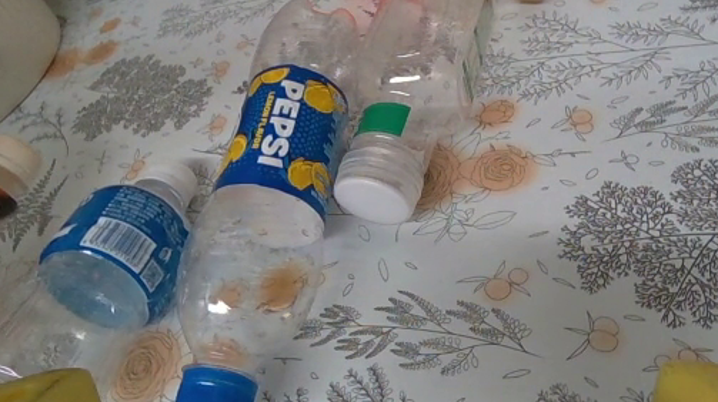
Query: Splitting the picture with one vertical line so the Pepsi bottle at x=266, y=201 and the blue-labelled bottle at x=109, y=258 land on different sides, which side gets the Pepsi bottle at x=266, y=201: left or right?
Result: right
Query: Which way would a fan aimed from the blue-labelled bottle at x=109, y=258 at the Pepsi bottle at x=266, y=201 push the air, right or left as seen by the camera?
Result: right
